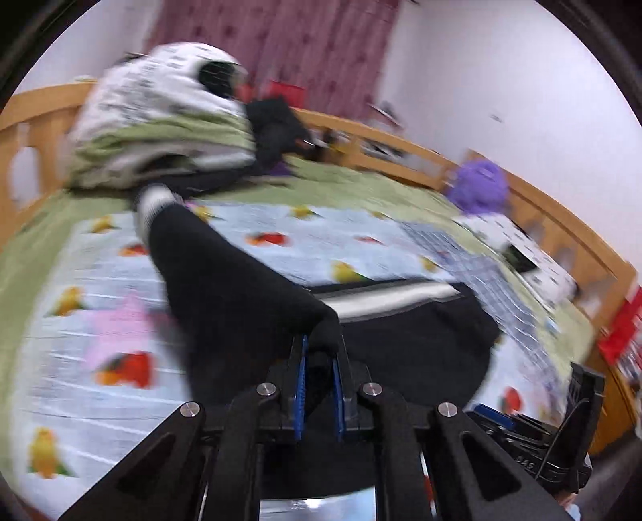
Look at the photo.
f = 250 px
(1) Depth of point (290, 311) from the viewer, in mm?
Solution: ~153 mm.
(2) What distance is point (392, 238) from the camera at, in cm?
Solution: ~63.2 cm.
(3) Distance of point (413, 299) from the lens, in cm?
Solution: ~38.8 cm.
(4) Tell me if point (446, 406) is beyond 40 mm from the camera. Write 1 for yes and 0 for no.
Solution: 1
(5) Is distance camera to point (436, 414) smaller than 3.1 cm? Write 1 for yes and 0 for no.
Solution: 0
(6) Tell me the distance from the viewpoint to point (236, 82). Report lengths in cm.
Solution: ~53.5 cm.
